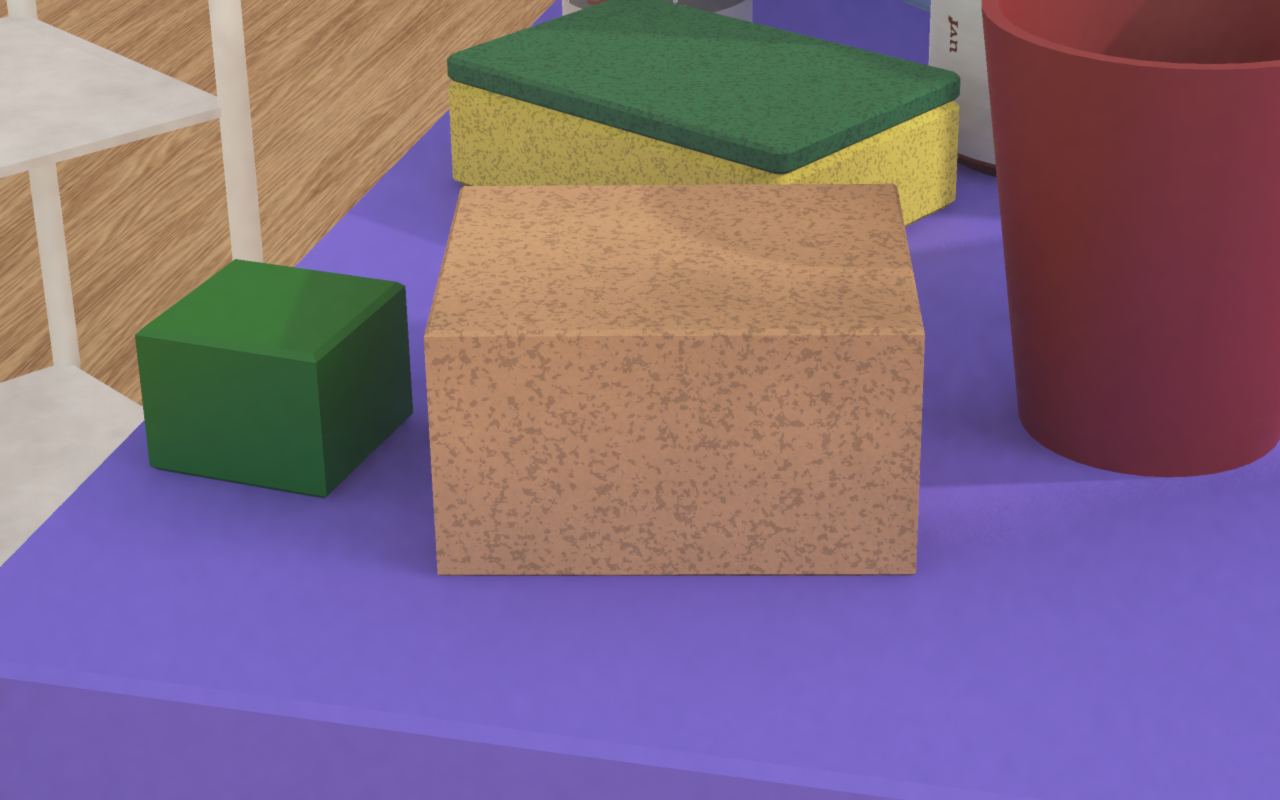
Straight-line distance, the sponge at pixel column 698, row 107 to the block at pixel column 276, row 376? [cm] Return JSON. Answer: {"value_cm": 14.4}
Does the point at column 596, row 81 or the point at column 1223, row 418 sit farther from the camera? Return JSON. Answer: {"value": "point at column 596, row 81"}
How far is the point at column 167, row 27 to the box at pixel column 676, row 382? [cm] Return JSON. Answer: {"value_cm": 239.9}
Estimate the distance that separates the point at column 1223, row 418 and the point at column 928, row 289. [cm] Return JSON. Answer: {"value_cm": 10.1}
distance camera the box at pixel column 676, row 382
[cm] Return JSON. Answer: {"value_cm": 42.2}
